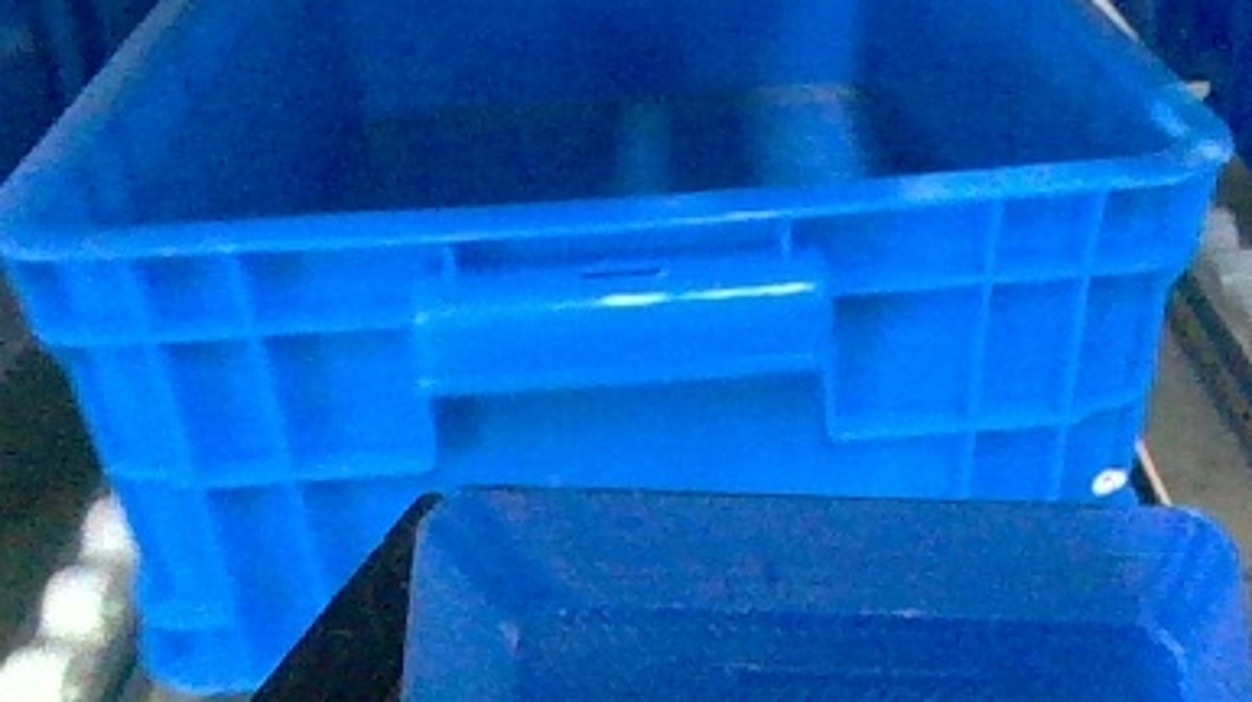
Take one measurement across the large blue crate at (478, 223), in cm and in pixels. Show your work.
True span ≈ 31.4 cm
Edge pixels: (35, 323), (1161, 71)
Apparent span = sqrt((1161 - 35)^2 + (323 - 71)^2) = 1154 px
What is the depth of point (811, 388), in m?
0.35
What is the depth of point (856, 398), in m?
0.35
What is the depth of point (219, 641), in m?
0.39
